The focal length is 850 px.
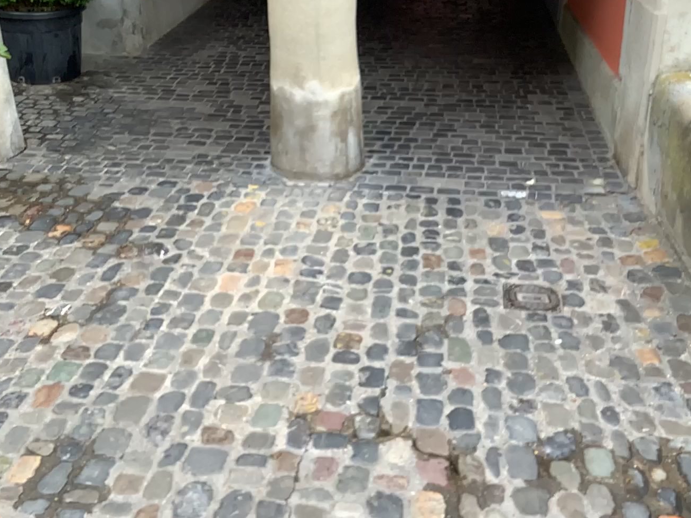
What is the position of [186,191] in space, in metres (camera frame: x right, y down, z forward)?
(-0.72, -0.31, 3.85)

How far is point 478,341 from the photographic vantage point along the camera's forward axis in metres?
2.80

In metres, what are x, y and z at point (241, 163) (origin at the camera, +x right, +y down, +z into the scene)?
(-0.51, -0.47, 4.14)

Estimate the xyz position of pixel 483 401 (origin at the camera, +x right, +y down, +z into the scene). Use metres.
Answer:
(0.41, 0.42, 2.52)

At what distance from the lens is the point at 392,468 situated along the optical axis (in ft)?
7.42

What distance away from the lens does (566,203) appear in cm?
374

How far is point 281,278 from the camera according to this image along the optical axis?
10.4 ft

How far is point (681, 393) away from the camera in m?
2.53

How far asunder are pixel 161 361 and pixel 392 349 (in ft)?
2.39

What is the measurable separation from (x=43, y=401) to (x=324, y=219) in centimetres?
149

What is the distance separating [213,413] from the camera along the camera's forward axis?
2.45m

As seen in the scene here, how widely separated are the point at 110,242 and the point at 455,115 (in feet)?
7.04

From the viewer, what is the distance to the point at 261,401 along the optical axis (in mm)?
2506

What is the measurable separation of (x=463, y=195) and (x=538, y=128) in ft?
3.16

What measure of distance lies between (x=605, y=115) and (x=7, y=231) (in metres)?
2.93

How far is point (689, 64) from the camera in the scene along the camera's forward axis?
11.5 ft

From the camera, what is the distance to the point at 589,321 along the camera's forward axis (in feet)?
9.52

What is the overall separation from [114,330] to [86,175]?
56.5 inches
